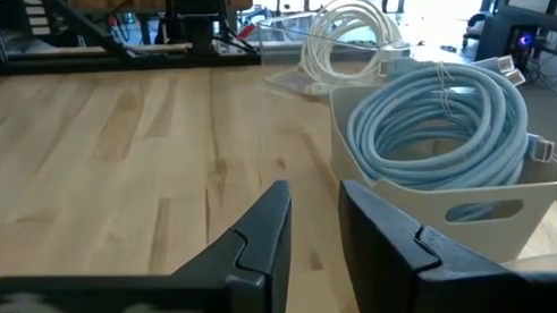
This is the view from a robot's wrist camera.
- Looking at this photo, what's the depth of the spot at pixel (463, 151)?
- 25.5 centimetres.
- Need depth of the spot at pixel (18, 172) from the camera.
- 39.3 centimetres.
- Say the depth of the spot at pixel (317, 73).
- 59.1 centimetres.
- Farther one, the spot at pixel (124, 238) or the spot at pixel (116, 118)?
- The spot at pixel (116, 118).
- Distance of the spot at pixel (504, 133) from the lens?
- 26.3 centimetres.
- What's the spatial distance between the spot at pixel (18, 172) and the spot at pixel (504, 133)?
- 45.7 centimetres.
